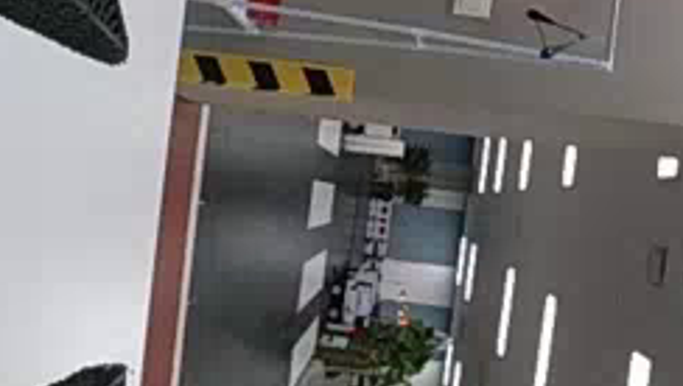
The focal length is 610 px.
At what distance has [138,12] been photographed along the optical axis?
469 millimetres

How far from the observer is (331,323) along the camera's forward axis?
9133 millimetres

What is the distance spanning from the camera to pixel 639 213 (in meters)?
4.17

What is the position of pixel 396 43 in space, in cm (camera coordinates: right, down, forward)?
(16.9, -45.8, 187.1)

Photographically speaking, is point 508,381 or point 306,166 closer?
point 306,166

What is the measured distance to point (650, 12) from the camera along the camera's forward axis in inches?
75.68

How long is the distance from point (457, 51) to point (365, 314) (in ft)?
25.35

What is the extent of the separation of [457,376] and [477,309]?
1.02 metres

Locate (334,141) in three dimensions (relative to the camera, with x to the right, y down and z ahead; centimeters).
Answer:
(-8.0, -65.1, 775.0)

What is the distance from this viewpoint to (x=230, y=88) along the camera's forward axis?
6.996 ft

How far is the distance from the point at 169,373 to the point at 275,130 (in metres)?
2.21

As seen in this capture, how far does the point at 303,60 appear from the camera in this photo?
2.04 m

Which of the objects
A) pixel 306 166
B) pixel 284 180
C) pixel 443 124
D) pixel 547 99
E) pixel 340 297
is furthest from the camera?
pixel 340 297

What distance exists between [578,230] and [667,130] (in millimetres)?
3810

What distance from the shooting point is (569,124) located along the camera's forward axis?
2.15 m

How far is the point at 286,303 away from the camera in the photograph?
583.1cm

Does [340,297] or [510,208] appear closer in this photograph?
[510,208]

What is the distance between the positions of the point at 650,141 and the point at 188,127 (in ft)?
6.39

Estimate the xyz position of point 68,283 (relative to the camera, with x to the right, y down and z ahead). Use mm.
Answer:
(-184, 62, 414)

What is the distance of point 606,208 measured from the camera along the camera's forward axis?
16.027 ft

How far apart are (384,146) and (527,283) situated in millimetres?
2848

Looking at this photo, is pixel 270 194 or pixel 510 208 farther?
pixel 510 208

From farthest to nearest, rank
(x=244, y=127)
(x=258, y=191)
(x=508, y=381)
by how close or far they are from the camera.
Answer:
(x=508, y=381) → (x=258, y=191) → (x=244, y=127)
